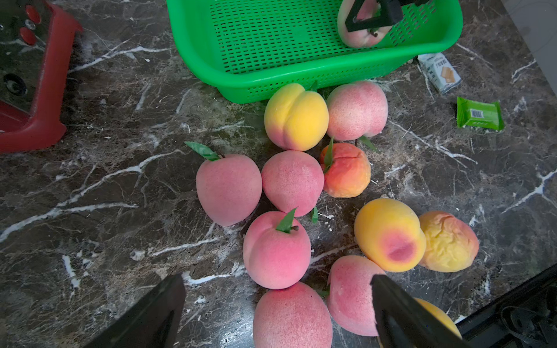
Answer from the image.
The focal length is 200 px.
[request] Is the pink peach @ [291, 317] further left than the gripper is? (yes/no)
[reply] no
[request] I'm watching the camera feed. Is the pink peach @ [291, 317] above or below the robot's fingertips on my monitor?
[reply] below
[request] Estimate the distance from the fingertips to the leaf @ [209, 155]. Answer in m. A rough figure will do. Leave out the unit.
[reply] 0.16
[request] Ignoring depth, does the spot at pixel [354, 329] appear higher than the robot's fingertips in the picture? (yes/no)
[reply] no
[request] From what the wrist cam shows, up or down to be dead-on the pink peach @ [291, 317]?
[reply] down
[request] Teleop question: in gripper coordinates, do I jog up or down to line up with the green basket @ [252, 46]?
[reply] up
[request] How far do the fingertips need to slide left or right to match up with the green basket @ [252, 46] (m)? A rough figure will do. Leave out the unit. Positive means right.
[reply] -0.04
